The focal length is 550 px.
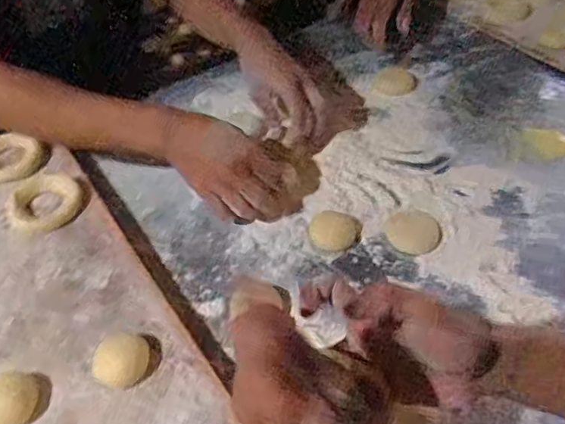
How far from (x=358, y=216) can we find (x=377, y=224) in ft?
0.079

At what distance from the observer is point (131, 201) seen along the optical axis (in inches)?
26.31

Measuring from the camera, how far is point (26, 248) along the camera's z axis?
576mm

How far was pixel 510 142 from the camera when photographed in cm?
70.3

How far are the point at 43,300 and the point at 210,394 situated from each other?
19.5 centimetres

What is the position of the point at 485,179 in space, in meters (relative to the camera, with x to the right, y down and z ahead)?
(0.245, -0.040, 0.669)

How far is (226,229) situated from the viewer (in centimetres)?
63.0

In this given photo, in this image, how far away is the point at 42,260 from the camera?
56.8cm

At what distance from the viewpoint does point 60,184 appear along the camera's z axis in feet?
2.024

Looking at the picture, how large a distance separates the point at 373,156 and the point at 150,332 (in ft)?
1.166

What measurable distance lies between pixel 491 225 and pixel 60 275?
462 millimetres

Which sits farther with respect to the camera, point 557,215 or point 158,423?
point 557,215

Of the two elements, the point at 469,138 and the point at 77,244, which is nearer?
the point at 77,244

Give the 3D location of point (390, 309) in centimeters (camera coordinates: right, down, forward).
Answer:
(6.6, 5.9, 34.1)

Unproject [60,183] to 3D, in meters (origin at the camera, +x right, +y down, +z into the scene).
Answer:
(-0.250, -0.032, 0.617)

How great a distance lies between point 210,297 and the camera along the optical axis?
1.871 feet

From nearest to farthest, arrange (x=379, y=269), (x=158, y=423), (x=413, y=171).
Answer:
1. (x=158, y=423)
2. (x=379, y=269)
3. (x=413, y=171)

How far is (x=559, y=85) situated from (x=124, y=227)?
62.6 centimetres

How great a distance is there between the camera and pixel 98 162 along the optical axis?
2.267ft

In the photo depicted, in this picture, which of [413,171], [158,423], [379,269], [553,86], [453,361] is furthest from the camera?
[553,86]

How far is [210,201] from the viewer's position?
636 mm

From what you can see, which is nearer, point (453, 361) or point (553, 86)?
point (453, 361)

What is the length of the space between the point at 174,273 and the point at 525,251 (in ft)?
1.236
